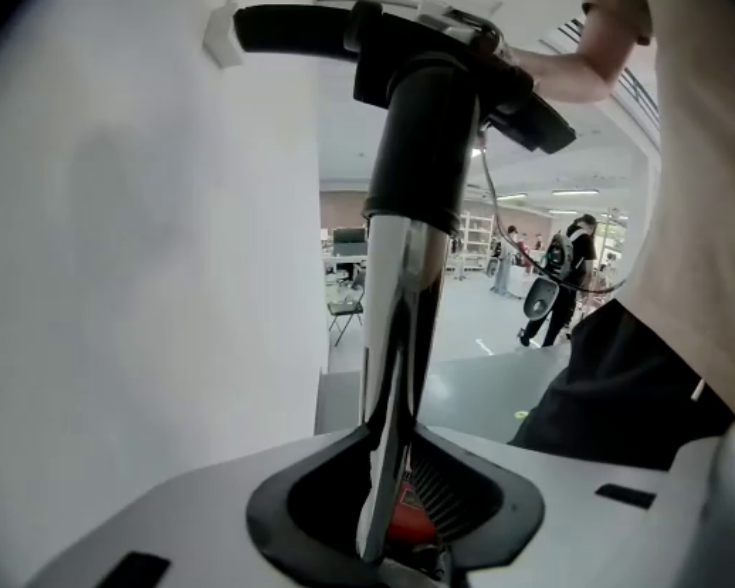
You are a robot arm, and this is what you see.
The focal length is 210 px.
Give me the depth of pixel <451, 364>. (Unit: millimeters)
1586
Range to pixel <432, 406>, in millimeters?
1190
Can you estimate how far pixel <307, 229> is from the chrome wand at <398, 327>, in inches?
55
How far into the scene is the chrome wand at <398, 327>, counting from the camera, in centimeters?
9
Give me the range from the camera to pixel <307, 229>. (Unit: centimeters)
135
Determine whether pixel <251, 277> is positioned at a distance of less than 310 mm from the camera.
no
